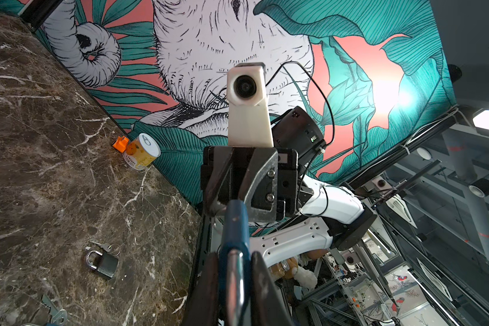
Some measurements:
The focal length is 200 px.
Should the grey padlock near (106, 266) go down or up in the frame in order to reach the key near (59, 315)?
down
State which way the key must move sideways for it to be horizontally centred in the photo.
right
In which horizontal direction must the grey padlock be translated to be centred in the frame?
right
